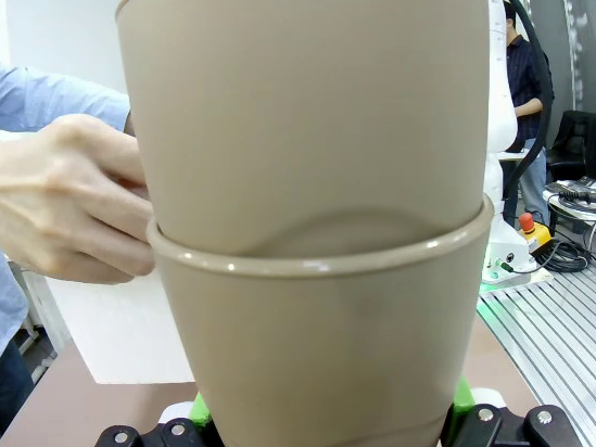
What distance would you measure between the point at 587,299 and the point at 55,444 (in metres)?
0.956

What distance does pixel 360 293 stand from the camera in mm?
62

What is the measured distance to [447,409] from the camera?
9.4cm

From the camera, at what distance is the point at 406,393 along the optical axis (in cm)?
7.5

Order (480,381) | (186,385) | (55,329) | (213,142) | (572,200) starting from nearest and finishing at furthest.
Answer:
(213,142)
(480,381)
(186,385)
(572,200)
(55,329)

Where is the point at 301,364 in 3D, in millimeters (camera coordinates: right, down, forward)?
(1, 25, 68)

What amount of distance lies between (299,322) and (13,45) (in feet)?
7.457

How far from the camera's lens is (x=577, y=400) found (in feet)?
1.455

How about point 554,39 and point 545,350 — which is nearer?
point 545,350

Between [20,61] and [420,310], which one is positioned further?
[20,61]

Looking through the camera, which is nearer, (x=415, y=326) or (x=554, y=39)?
(x=415, y=326)

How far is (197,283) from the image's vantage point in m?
0.068

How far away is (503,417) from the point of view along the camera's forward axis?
0.087 meters

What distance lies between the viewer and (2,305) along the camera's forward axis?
52.0 centimetres

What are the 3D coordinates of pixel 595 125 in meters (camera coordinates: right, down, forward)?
(1.878, -0.648, 1.937)

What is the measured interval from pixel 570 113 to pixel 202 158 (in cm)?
294.3

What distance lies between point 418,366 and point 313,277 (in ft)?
0.105

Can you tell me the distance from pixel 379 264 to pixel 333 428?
39mm

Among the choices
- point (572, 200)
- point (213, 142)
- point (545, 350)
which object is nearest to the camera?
point (213, 142)

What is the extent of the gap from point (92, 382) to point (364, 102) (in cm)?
51.7

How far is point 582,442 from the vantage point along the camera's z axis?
1.224 ft

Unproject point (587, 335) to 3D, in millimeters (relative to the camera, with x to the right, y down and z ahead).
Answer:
(540, 200, 570)

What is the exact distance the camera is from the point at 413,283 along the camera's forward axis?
64mm
